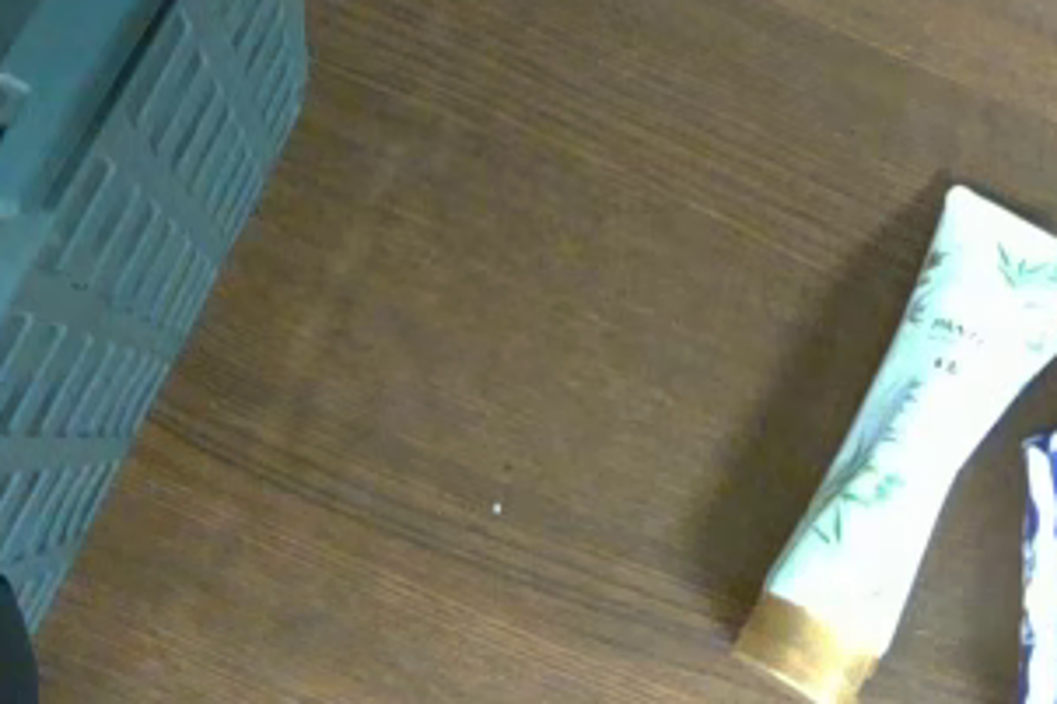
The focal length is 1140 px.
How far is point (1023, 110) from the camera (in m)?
0.505
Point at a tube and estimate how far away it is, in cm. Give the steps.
Location: (1013, 285)
Endpoints: (798, 693), (1041, 231)
Span in pixels = sqrt((1041 - 798)^2 + (693 - 231)^2) = 522 px
Actual span: about 20.8 cm
Depth = focal length * actual span / span in pixels = 1140 * 20.8 / 522 = 45.4 cm
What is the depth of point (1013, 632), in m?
0.453
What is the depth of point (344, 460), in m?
0.443
